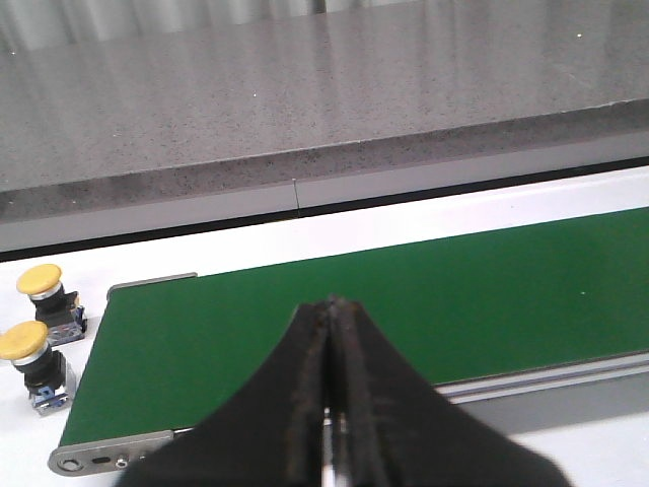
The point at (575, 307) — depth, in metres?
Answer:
The point at (575, 307) sits about 0.369 m away.
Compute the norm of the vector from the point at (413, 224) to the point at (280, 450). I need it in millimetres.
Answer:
Approximately 535 mm.
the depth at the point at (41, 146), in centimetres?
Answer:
63.7 cm.
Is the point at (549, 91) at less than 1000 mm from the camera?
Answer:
yes
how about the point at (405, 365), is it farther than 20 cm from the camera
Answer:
no
